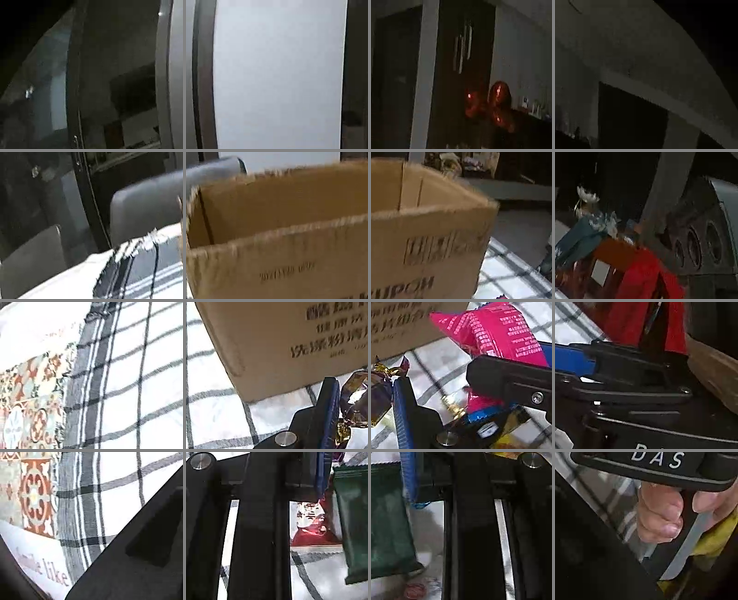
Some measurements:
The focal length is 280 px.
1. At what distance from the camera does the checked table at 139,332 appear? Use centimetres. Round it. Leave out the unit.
27
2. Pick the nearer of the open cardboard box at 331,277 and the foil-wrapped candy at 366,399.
foil-wrapped candy
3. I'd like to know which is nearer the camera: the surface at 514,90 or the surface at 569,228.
surface at 569,228
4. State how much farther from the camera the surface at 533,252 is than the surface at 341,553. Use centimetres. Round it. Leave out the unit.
186
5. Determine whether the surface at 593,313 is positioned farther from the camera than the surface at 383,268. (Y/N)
Y.
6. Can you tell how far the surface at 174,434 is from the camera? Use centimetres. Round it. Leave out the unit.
19
